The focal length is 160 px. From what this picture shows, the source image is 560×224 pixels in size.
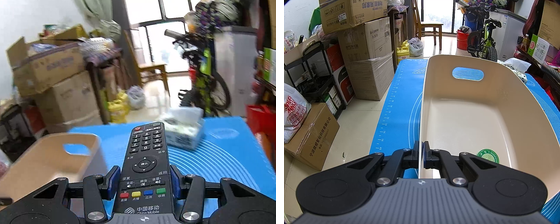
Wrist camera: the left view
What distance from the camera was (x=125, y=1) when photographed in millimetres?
1996

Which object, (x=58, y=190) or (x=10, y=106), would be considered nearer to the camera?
(x=58, y=190)

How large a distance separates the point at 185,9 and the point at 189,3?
6.01 inches

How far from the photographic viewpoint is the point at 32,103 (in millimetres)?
1057

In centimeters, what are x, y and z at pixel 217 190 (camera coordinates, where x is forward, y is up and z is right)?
(7.7, -4.3, 4.6)

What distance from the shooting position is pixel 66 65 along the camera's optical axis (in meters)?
1.015

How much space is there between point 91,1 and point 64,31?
872 millimetres

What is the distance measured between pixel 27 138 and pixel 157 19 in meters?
2.847

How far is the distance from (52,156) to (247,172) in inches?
19.67

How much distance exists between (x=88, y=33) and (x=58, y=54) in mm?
1041

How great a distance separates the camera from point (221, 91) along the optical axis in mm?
1355

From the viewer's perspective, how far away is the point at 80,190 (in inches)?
3.22

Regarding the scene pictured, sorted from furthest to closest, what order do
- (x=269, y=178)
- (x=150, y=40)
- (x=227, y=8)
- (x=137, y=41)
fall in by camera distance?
(x=150, y=40)
(x=137, y=41)
(x=227, y=8)
(x=269, y=178)

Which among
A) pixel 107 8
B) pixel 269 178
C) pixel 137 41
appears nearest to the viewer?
pixel 269 178

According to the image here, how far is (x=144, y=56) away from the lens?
9.646 feet

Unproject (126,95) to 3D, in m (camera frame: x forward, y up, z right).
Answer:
(1.844, 0.189, -0.132)

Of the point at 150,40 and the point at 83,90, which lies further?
the point at 150,40

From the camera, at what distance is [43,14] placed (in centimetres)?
141.6

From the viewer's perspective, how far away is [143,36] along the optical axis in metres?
2.899

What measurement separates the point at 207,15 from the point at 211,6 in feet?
0.439

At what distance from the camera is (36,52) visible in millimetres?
835

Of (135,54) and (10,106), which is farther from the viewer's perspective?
(135,54)

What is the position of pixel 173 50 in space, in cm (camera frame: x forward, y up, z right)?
(293.0, 119.8, 66.3)
